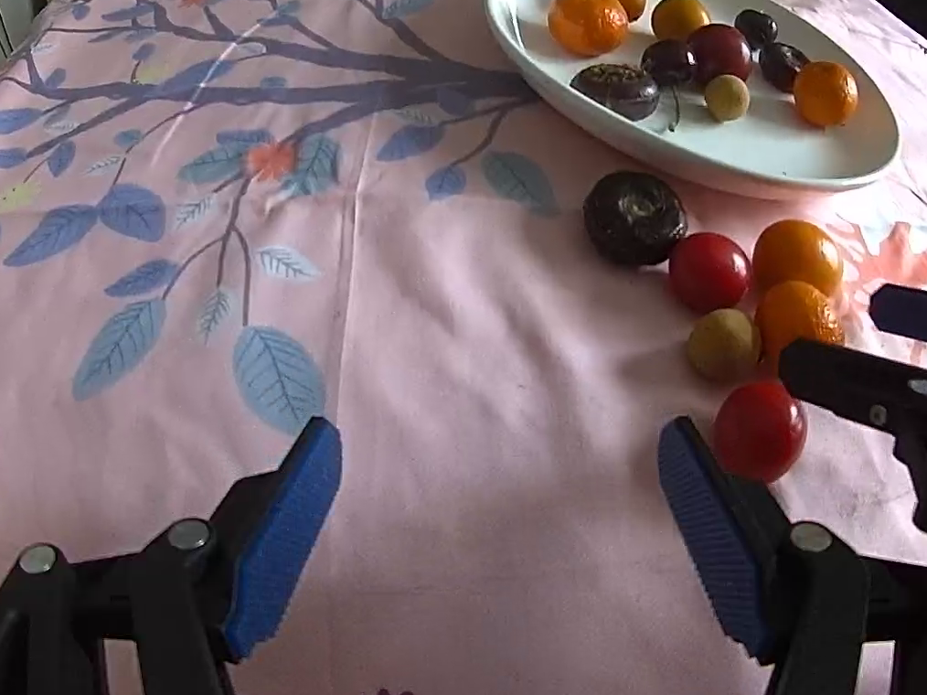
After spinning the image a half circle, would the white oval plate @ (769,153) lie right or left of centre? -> Left
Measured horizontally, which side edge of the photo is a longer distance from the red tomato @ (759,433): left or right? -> Left
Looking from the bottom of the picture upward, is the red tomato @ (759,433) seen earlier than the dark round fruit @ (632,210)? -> Yes
